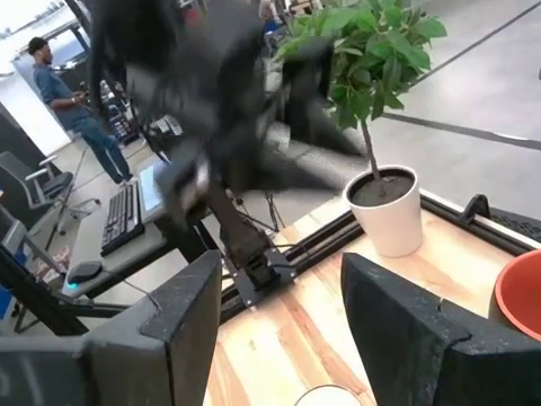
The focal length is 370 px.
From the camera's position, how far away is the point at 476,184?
2.244 m

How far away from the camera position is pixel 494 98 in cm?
290.9

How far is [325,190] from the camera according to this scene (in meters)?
0.259

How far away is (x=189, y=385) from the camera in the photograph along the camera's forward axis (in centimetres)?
7.2

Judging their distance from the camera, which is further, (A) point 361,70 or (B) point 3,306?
(B) point 3,306

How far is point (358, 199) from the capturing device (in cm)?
72.8

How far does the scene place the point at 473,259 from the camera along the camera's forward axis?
2.127ft

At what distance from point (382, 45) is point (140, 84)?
33.4 centimetres

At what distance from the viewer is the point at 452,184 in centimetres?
233.1

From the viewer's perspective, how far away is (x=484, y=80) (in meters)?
3.205

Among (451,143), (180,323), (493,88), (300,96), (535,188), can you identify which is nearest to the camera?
(180,323)

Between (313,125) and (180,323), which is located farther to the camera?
(313,125)

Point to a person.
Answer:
(52, 78)

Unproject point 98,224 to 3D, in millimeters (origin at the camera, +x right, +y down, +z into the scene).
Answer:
(-659, 84, 1355)

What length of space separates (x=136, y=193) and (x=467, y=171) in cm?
200.8

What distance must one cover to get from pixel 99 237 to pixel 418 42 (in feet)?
3.775

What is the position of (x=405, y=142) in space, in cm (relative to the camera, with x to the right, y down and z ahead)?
(106.6, -48.0, 297.8)

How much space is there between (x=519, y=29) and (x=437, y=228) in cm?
406.1
